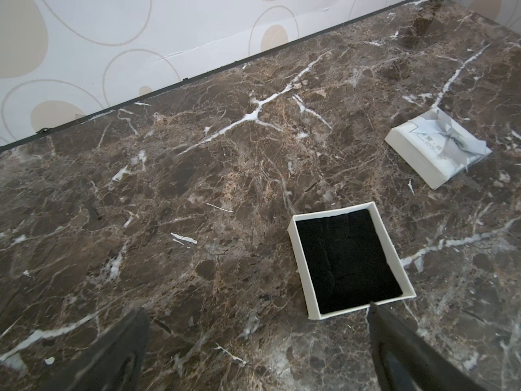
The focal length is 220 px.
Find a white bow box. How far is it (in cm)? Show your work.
Position in the image: (430, 140)
Endpoints: (412, 168), (458, 123)
Apparent size = sqrt((458 - 412)^2 + (168 - 123)^2) = 64 px
Actual size: about 7.4 cm
Depth = focal length * actual size / apparent size = 220 * 7.4 / 64 = 25.4 cm
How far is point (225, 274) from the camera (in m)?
0.19
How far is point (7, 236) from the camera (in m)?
0.20
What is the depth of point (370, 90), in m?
0.30
